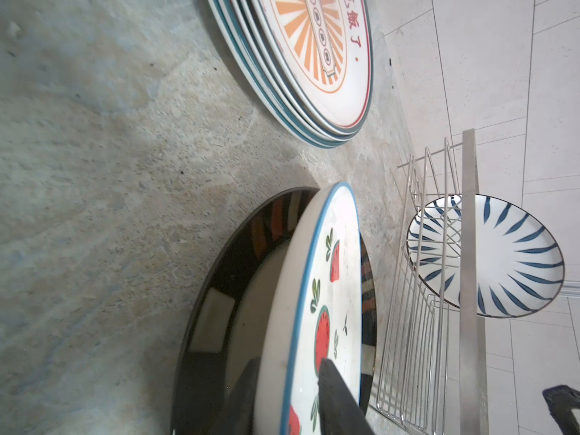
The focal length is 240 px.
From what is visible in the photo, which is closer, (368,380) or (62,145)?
(62,145)

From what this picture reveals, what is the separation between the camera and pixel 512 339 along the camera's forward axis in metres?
0.711

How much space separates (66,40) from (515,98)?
2.110 ft

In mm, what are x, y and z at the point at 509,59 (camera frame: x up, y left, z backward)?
(252, -377, -432)

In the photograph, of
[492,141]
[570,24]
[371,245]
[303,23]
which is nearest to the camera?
[303,23]

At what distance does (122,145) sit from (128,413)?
11.1 cm

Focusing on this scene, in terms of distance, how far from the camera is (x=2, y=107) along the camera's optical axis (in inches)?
3.32

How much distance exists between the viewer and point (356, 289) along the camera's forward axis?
224mm

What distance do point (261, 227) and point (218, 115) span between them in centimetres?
7.1

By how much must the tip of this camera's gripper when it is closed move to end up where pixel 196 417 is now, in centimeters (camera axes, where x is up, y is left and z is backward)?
(-2.5, 4.0, -1.0)

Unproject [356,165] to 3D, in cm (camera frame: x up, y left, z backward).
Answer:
(6.0, -8.3, -31.0)

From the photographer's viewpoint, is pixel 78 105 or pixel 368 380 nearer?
pixel 78 105

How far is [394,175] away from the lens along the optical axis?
0.435 metres

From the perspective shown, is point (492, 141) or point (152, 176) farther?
point (492, 141)

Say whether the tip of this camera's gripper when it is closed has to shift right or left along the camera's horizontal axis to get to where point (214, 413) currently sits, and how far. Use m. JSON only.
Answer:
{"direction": "left", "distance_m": 0.036}

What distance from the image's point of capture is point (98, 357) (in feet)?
0.316

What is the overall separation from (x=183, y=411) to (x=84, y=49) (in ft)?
0.475

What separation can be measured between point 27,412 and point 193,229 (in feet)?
0.284

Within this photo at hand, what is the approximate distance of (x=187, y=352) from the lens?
3.84 inches

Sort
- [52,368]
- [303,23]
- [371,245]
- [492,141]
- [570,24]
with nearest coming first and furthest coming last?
[52,368] → [303,23] → [371,245] → [570,24] → [492,141]

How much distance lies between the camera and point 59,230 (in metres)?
0.092

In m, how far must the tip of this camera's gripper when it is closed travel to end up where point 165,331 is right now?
0.067

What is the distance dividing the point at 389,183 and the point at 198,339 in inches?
15.09

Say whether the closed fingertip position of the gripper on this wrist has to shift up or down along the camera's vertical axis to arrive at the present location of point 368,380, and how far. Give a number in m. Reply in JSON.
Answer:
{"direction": "down", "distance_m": 0.098}

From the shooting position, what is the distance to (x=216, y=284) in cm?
11.2

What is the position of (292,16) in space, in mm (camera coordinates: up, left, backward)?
(122, -2, -167)

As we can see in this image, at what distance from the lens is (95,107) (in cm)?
10.5
